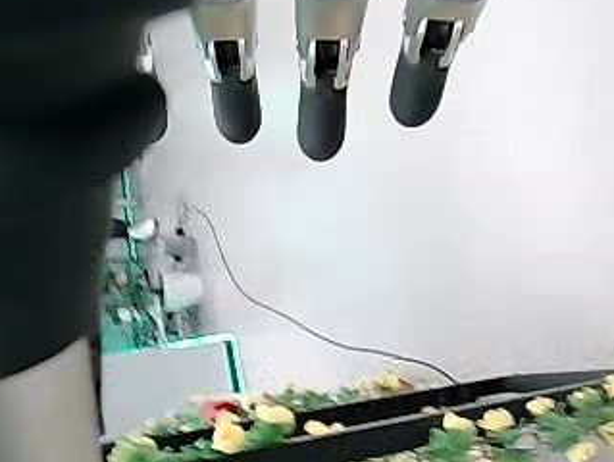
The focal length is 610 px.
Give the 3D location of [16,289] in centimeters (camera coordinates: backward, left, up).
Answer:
(-6.5, 3.3, -0.7)

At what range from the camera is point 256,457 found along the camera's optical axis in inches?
18.52

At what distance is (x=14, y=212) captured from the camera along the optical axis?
0.061 m

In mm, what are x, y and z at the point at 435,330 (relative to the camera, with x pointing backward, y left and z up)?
(-1299, -270, -211)

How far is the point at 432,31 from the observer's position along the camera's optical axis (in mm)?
153

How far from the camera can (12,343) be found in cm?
6.7

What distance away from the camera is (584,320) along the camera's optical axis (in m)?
0.960

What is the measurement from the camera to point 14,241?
0.205 ft

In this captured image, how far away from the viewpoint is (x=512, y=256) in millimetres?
1101

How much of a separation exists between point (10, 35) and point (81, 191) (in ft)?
0.058

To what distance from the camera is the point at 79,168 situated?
0.210 ft

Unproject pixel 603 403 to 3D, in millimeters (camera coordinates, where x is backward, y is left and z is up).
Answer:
(-661, -310, -183)

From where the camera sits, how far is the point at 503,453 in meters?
0.581
